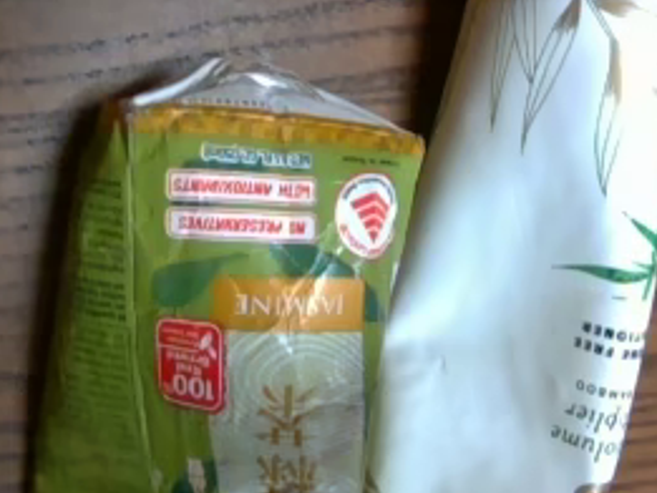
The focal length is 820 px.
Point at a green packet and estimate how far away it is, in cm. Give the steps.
Location: (245, 177)
Opposite edges: (58, 316), (376, 368)
Apparent size = sqrt((376 - 58)^2 + (368 - 316)^2) = 322 px
Real size ≈ 5.6 cm
Distance from the camera = focal length * real size / apparent size = 820 * 5.6 / 322 = 14.3 cm
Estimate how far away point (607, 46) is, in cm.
15.8
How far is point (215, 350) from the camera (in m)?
0.131
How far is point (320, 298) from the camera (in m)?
0.134
